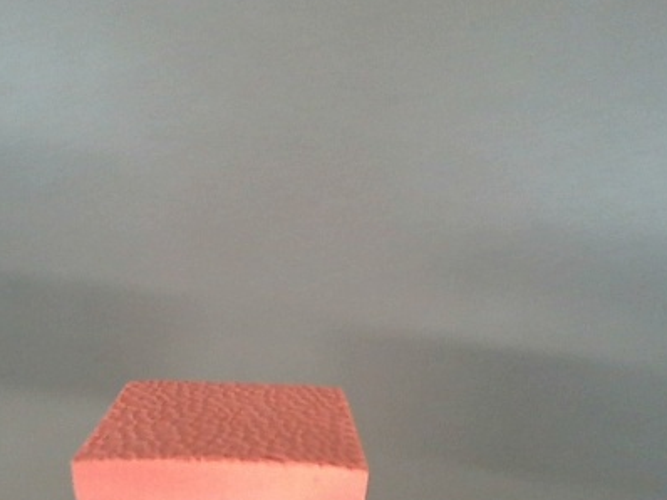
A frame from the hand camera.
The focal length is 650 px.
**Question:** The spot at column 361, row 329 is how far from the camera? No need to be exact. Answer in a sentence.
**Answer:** From the viewpoint of this photo, the spot at column 361, row 329 is 36 centimeters away.

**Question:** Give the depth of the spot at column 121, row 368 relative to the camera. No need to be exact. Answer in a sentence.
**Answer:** The estimated depth of the spot at column 121, row 368 from the camera is 36 centimeters.

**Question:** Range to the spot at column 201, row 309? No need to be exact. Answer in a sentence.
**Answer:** The spot at column 201, row 309 has a depth from the camera of 36 centimeters.

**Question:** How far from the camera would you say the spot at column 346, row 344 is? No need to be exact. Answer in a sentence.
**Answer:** The spot at column 346, row 344 is at a depth of 36 centimeters.

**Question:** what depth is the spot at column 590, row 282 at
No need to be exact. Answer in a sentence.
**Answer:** From the viewpoint of this photo, the spot at column 590, row 282 is 36 centimeters away.

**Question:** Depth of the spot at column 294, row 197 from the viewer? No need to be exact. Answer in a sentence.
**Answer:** Along the camera's viewing axis, the spot at column 294, row 197 is 35 centimeters out.

